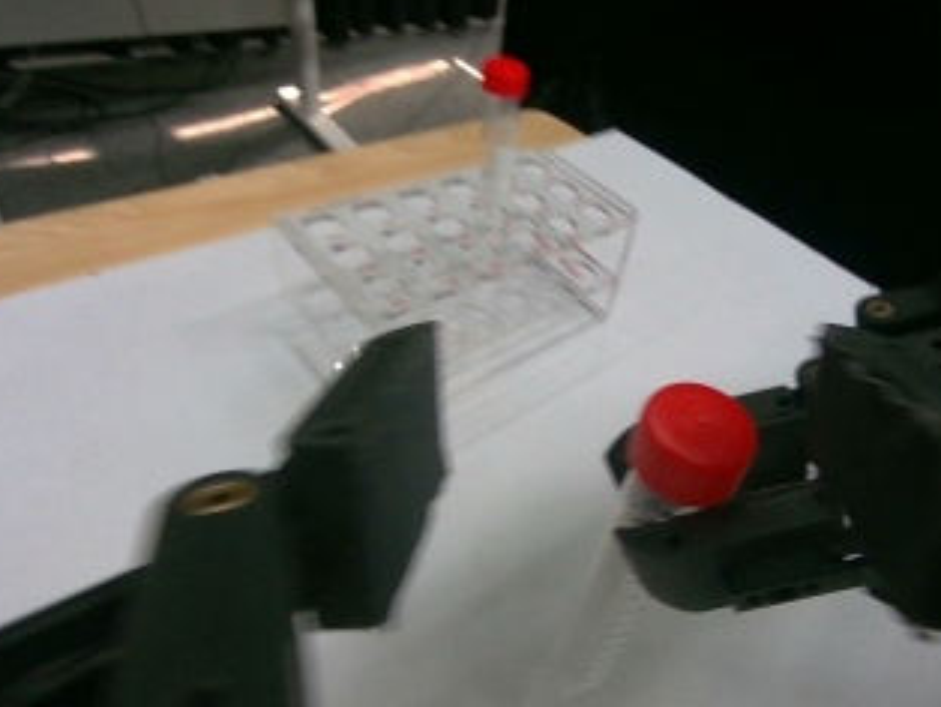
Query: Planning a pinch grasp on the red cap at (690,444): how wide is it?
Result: 19 mm.
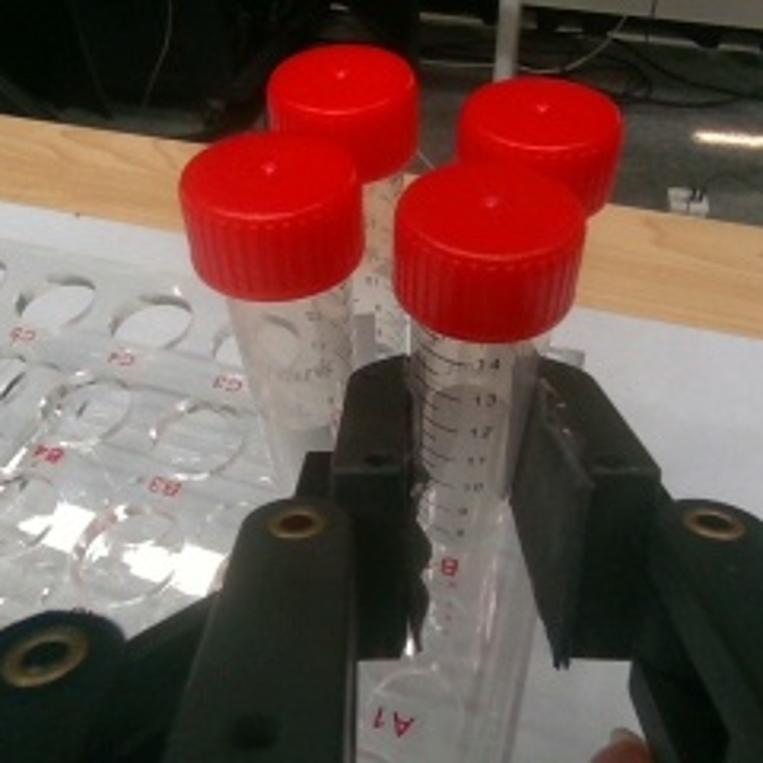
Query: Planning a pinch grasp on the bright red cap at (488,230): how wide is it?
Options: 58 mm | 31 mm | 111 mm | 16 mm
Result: 16 mm
